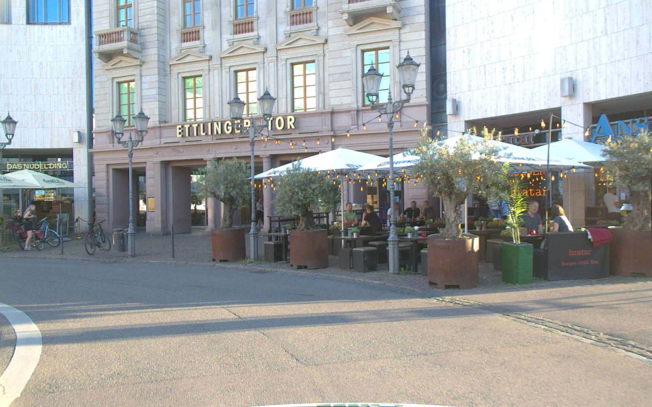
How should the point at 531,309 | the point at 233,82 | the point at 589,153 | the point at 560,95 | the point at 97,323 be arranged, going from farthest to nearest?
the point at 233,82 → the point at 560,95 → the point at 589,153 → the point at 531,309 → the point at 97,323

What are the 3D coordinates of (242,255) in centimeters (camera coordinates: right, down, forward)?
(-250, 148, 1544)

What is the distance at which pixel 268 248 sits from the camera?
18.4 meters

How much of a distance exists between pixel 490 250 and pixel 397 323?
7.30 m

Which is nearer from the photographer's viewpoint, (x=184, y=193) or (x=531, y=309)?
(x=531, y=309)

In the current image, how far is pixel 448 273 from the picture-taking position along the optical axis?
10.1 m

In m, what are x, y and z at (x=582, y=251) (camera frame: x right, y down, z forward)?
(4.86, 0.94, 10.60)

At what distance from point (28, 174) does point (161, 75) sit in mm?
7284

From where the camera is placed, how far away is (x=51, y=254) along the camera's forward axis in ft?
59.6

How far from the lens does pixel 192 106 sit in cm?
2674

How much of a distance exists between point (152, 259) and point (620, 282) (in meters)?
12.4

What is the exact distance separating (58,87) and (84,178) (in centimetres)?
464

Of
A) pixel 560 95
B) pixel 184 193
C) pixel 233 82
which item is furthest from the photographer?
pixel 184 193

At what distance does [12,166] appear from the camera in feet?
91.1

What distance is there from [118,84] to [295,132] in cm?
1024

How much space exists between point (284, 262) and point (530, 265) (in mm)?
6527

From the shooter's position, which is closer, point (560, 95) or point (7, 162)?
point (560, 95)

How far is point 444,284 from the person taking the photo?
1015cm

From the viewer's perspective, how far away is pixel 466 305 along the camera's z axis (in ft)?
27.2

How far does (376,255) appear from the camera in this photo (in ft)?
41.5

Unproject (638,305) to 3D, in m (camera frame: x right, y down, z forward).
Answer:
(4.38, 1.43, 7.82)

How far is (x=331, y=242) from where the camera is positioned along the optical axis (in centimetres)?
1640

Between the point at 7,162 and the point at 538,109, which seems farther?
the point at 7,162
